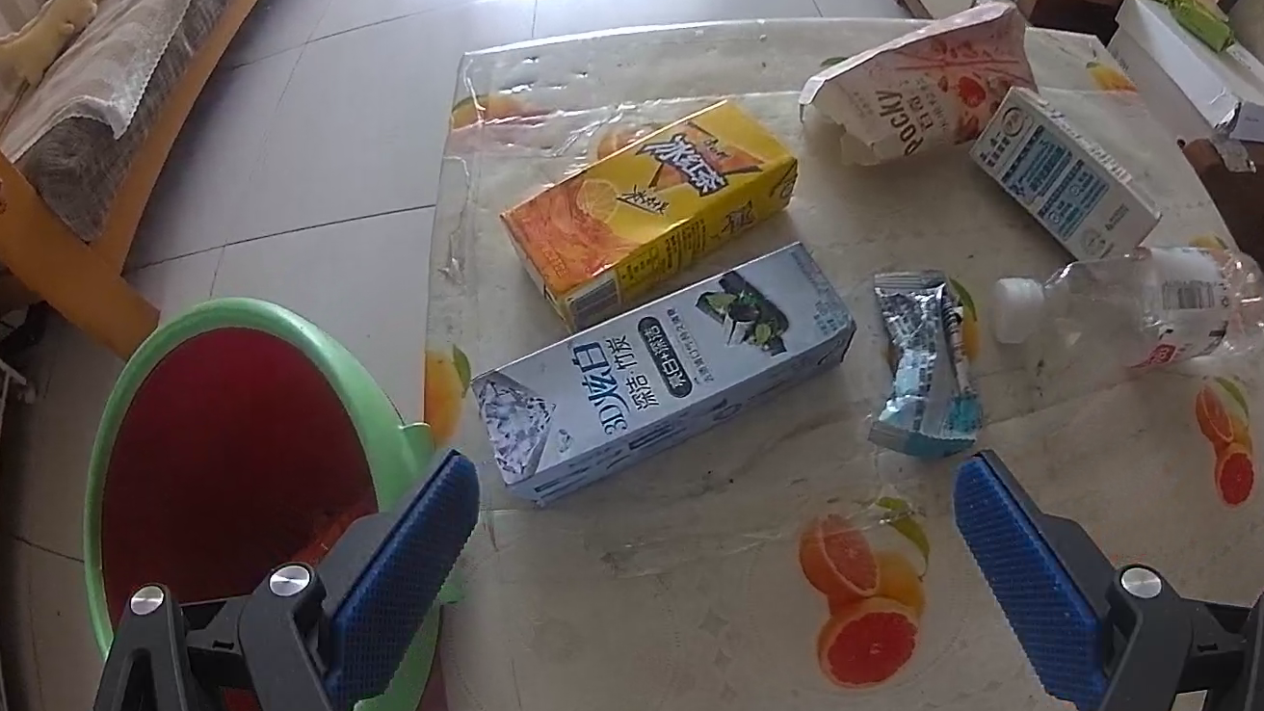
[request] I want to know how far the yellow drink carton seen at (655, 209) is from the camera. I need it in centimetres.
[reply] 25.9 cm.
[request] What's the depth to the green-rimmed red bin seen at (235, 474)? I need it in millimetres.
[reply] Close to 280 mm.
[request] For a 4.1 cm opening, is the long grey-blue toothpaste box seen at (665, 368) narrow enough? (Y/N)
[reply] N.
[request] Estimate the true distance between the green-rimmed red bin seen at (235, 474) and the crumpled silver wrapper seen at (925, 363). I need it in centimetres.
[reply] Roughly 41.7 cm in a straight line.
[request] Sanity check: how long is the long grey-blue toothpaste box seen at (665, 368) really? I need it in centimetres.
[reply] Somewhere around 14.8 cm.
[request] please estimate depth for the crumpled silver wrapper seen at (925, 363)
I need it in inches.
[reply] It's roughly 9.4 in from the lens.
